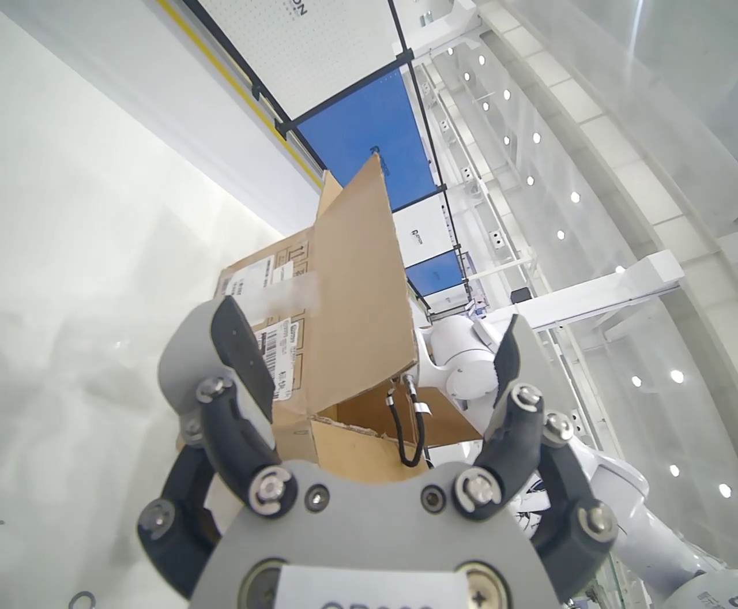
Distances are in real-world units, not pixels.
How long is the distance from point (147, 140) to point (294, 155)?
238.8 cm

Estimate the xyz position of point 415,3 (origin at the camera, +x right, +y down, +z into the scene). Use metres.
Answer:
(0.724, -5.574, 4.708)

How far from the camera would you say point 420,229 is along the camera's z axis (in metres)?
3.85

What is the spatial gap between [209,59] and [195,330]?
244.0 centimetres

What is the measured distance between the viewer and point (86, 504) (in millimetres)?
187

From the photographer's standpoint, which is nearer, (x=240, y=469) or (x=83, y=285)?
(x=240, y=469)

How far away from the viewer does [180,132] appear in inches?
50.21

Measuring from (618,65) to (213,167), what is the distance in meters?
5.92

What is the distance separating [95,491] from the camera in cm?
19.6

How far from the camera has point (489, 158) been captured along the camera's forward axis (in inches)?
248.35

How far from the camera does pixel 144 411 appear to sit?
9.74 inches

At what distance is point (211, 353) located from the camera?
0.08 m

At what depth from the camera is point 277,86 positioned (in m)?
2.03

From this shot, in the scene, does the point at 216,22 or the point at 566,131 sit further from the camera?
the point at 566,131

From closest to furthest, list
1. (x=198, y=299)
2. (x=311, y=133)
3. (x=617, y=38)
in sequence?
(x=198, y=299) → (x=311, y=133) → (x=617, y=38)

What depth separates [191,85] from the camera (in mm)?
1430

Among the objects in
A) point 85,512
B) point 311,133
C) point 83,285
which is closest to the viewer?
point 85,512

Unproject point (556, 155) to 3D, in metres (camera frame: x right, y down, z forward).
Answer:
(3.507, -2.896, 5.177)

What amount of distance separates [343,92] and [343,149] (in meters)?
0.51

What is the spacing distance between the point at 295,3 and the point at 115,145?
2.16m

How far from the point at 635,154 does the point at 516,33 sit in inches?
130.19

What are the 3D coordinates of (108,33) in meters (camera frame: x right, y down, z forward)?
(-1.145, -1.156, 1.012)

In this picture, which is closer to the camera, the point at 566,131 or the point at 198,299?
the point at 198,299
